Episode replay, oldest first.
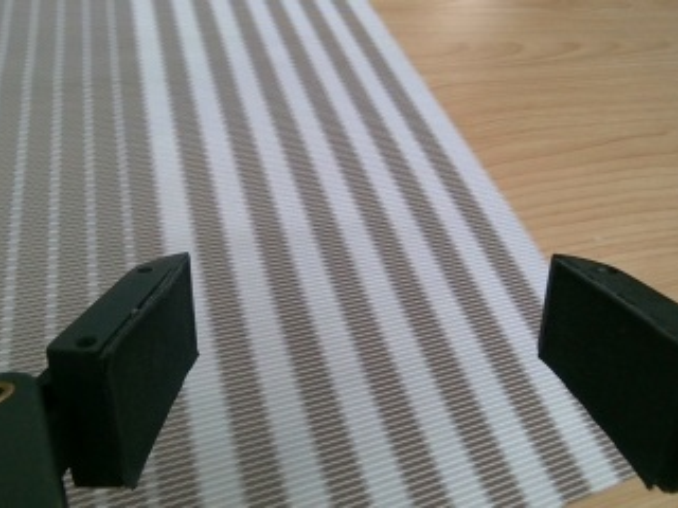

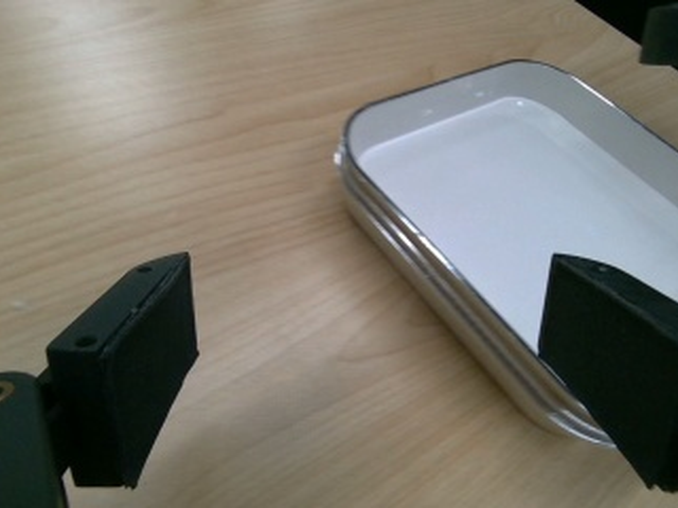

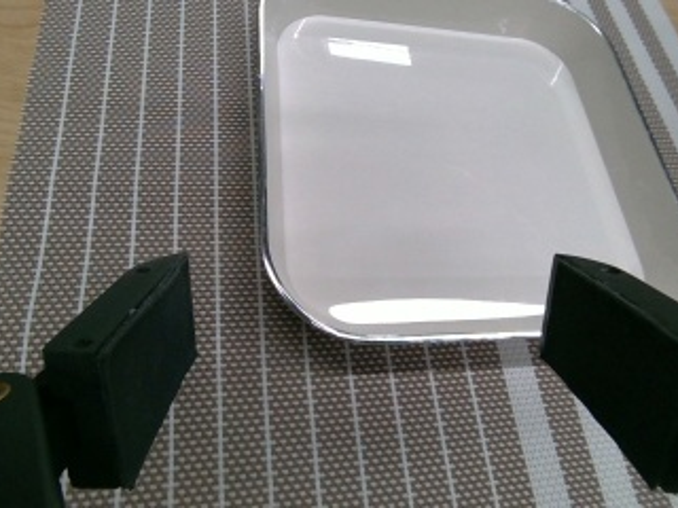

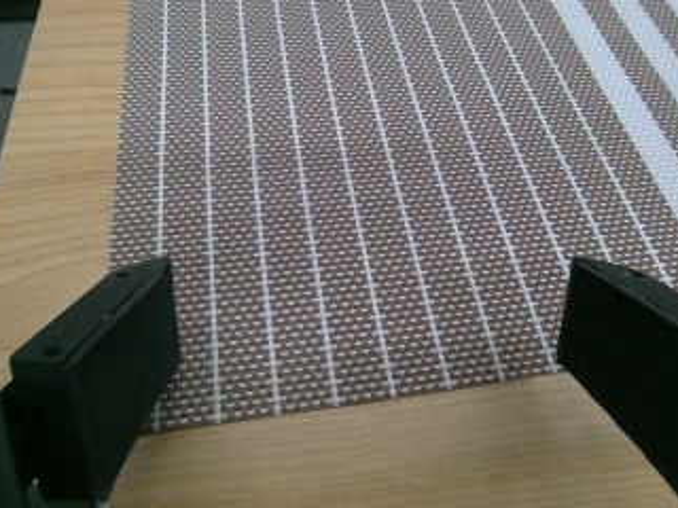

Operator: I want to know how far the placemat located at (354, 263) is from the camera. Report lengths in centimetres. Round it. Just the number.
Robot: 12
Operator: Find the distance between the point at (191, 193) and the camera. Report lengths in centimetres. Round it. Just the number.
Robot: 12
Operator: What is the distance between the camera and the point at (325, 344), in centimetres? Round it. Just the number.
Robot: 11
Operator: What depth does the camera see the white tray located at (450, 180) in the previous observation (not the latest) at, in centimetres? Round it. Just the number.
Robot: 18
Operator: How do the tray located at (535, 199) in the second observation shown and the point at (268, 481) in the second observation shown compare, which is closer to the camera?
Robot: point at (268, 481) in the second observation shown
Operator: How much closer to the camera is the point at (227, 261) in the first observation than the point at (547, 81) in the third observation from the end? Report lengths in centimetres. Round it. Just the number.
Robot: 7
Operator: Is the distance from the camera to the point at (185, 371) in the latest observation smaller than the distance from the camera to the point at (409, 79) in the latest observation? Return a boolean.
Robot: True
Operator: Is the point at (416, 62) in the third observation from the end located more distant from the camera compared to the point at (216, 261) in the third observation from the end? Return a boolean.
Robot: True
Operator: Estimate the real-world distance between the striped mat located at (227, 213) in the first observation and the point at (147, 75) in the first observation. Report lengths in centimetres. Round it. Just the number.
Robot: 10
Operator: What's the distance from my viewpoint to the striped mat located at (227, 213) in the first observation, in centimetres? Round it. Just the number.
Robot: 18
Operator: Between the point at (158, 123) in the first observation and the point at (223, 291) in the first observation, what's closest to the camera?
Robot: point at (223, 291) in the first observation
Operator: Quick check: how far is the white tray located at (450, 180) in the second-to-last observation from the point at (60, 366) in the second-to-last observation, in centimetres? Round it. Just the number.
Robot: 15
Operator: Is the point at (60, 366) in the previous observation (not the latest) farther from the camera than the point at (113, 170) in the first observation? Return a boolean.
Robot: False
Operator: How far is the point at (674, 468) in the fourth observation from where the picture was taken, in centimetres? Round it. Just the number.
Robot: 7
